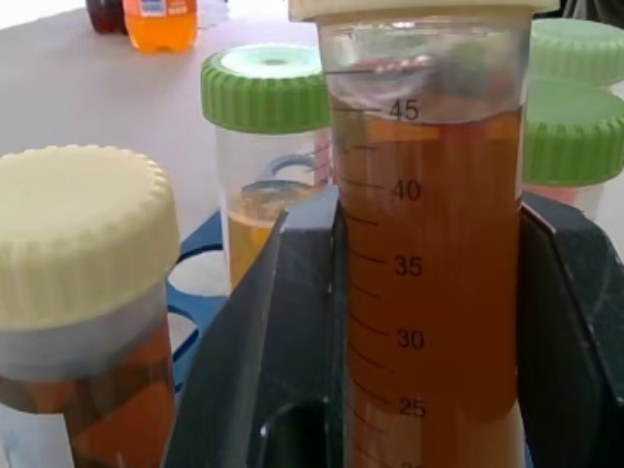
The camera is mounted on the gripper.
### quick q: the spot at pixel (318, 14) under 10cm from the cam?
yes

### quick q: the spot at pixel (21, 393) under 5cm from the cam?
no

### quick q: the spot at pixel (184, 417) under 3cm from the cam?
no

